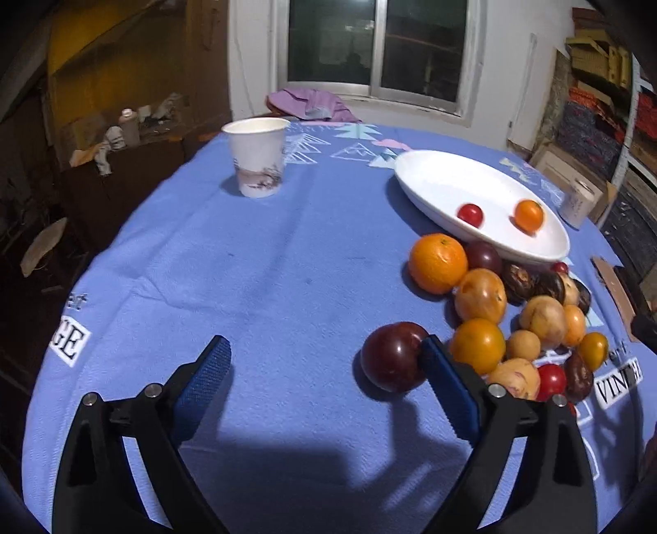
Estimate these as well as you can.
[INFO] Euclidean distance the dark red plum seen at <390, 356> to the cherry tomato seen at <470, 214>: 18.3 cm
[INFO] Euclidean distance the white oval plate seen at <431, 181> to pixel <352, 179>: 11.4 cm
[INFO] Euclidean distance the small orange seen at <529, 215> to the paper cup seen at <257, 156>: 33.0 cm
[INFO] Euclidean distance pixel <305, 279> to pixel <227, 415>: 11.1 cm
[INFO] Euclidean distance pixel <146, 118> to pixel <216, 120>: 54.5 cm
